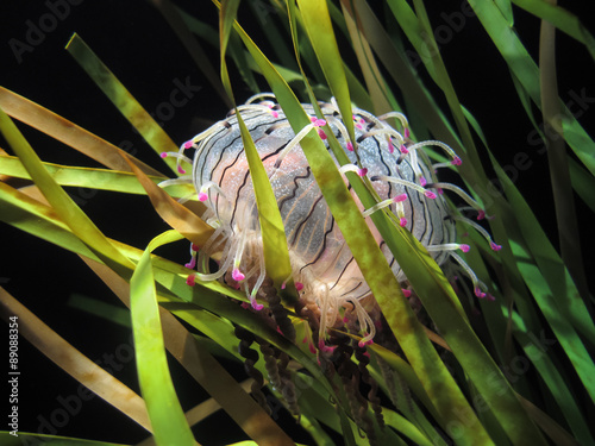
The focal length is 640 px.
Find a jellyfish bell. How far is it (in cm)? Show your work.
Pixel: (312, 211)
Edge pixels: (181, 180), (498, 246)
Apparent size = √((498 - 181)² + (246 - 180)²) = 324 px
Real size ≈ 10.5 cm
Distance = focal length · real size / apparent size = 640 · 10.5 / 324 = 20.7 cm
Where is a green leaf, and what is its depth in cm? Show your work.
Pixel: (123, 99)
Edge pixels: (70, 38), (176, 173)
Apparent size = √((176 - 70)² + (173 - 38)²) = 172 px
Real size ≈ 6.3 cm
Distance = focal length · real size / apparent size = 640 · 6.3 / 172 = 23.4 cm
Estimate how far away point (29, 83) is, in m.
0.316
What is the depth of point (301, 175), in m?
0.204
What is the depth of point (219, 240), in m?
0.203
